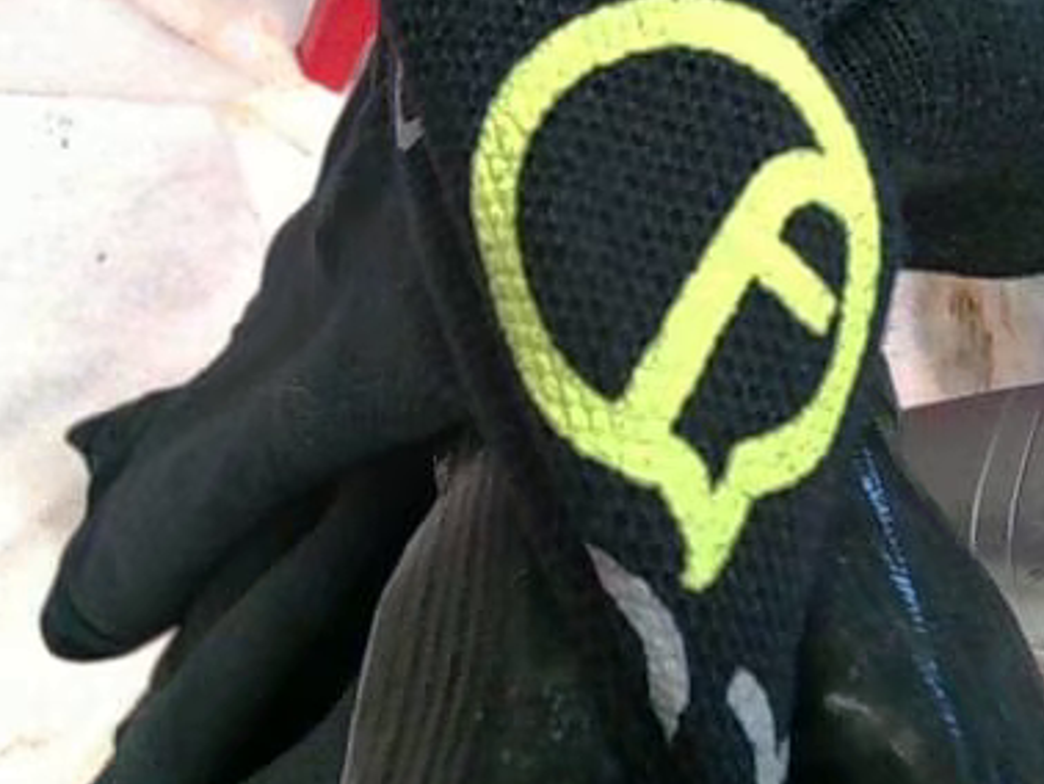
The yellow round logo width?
2.3cm.
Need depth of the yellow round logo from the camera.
5.6cm.
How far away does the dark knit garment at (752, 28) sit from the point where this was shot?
6.0cm.
